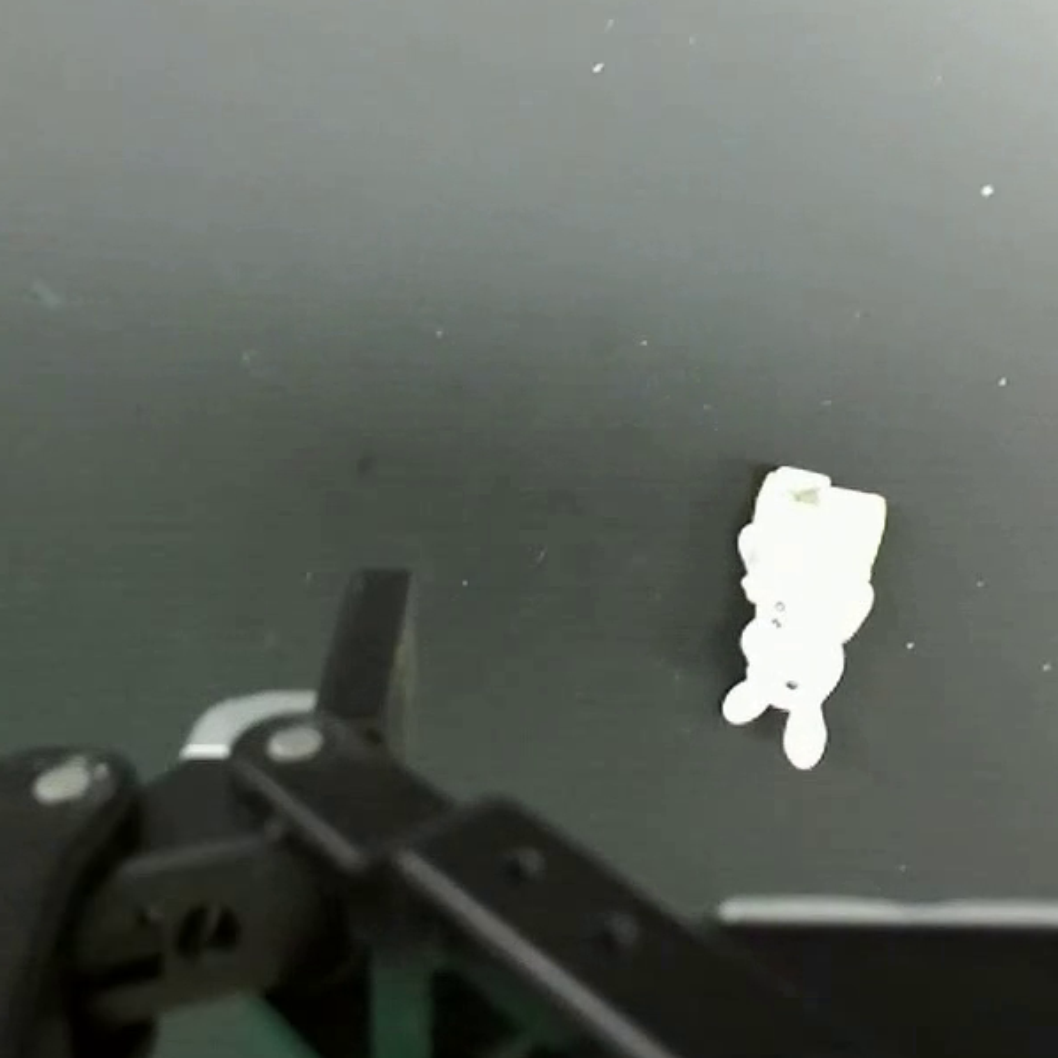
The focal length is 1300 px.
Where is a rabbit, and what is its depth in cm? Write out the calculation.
Location: (810, 569)
Opposite edges: (783, 713), (821, 474)
Apparent span = sqrt((821 - 783)^2 + (713 - 474)^2) = 242 px
Real span ≈ 8.1 cm
Depth = focal length * real span / apparent span = 1300 * 8.1 / 242 = 43.5 cm
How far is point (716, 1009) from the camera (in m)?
0.08
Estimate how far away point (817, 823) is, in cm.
46.8
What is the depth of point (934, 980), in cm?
9.0
